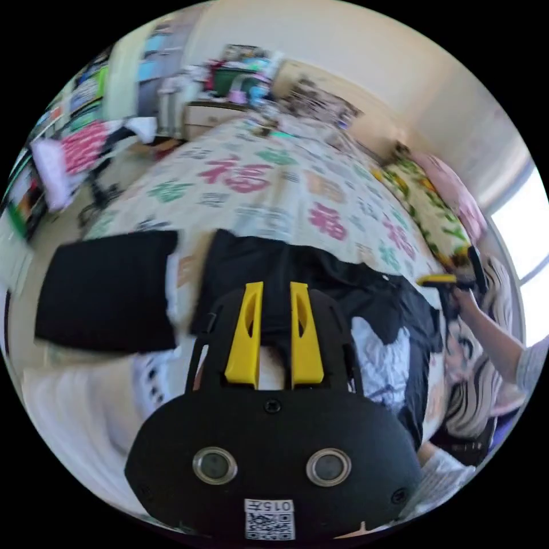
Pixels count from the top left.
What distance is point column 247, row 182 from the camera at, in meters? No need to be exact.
Approximately 0.41 m.
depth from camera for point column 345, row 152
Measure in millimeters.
Approximately 876 mm.
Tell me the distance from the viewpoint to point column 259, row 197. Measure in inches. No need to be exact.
Estimated at 15 in.
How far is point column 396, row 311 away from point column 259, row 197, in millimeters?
Best guess: 489 mm.
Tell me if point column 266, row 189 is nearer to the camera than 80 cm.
yep
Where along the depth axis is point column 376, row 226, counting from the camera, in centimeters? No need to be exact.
I'd estimate 53 cm.
